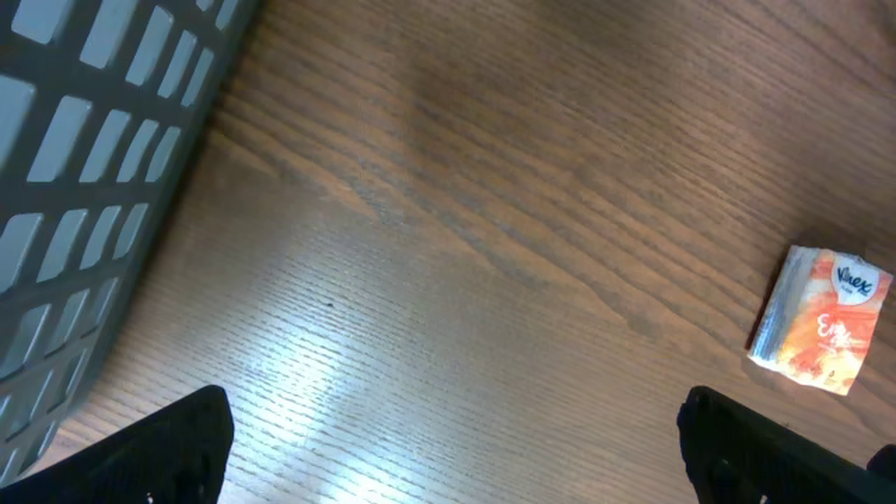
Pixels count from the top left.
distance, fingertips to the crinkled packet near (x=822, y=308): 10 inches.
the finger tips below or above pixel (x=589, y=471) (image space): Above.
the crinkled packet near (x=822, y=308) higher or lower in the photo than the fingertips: Higher.
